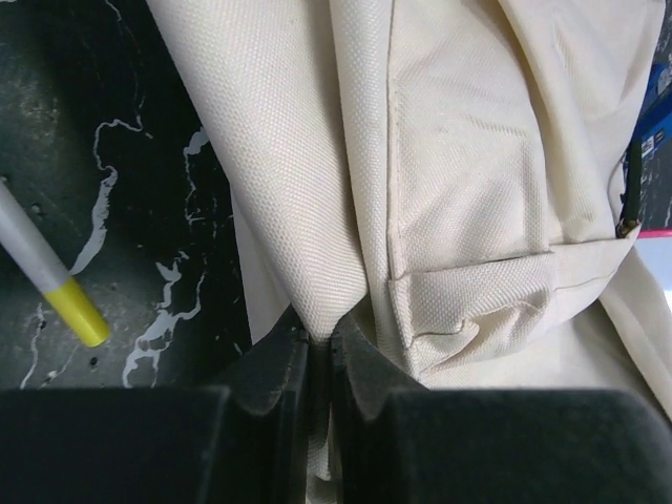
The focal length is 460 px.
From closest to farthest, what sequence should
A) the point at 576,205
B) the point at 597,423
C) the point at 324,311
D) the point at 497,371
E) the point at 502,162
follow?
1. the point at 597,423
2. the point at 324,311
3. the point at 502,162
4. the point at 576,205
5. the point at 497,371

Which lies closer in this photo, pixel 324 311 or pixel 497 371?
pixel 324 311

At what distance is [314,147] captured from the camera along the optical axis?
13.2 cm

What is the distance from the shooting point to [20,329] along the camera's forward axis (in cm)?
18.0

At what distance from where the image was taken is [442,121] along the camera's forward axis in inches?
6.63

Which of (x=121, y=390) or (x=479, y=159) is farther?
(x=479, y=159)

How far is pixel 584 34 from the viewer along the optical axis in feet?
0.687

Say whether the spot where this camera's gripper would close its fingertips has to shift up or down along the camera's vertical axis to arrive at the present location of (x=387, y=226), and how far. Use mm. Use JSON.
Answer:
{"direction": "up", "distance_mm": 28}

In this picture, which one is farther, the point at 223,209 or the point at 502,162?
the point at 223,209

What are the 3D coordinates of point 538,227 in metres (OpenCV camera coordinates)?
(0.089, -0.011, 0.200)

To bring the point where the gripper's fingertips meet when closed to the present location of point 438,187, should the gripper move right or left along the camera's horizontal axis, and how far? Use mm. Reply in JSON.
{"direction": "right", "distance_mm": 43}

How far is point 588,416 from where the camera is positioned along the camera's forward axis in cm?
3.3

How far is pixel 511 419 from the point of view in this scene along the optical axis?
1.28 inches

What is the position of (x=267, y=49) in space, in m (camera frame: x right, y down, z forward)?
(-0.019, -0.055, 0.123)

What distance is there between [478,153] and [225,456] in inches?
6.53

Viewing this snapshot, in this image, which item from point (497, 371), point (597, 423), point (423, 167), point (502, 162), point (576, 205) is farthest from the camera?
point (497, 371)

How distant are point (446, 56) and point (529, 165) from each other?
0.199 feet

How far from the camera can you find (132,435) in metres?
0.031

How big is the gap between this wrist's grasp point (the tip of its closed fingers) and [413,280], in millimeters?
37

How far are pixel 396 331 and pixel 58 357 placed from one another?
0.145 meters

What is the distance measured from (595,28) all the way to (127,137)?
0.222 metres

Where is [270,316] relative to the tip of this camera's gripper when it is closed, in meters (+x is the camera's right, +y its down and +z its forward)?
(-0.019, 0.005, 0.018)

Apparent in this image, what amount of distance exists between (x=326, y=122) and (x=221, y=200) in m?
0.101

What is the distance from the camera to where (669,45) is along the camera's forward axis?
490mm

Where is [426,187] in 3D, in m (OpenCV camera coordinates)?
(0.033, -0.023, 0.165)

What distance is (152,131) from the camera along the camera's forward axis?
0.197m
